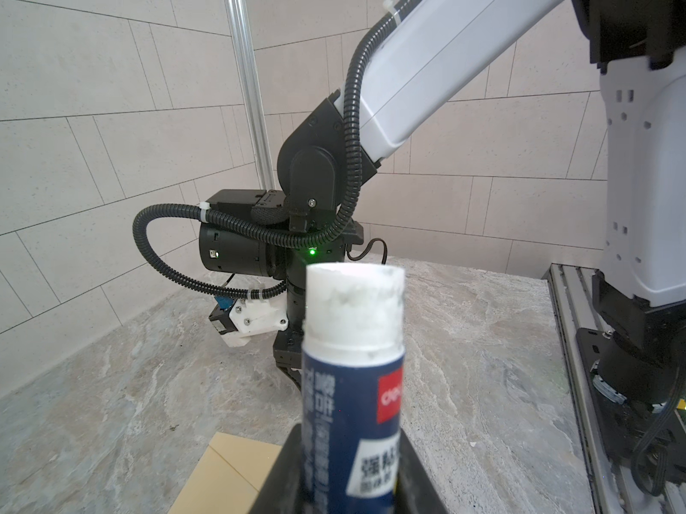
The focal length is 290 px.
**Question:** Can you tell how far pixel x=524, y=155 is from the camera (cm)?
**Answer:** 56.4 centimetres, roughly.

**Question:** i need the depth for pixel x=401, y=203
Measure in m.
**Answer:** 0.707 metres from the camera.

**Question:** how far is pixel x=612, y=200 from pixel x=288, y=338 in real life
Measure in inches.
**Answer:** Around 12.6 inches, point to point.

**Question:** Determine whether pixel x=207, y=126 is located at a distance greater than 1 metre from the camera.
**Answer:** no

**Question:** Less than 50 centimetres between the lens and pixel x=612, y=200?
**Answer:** yes

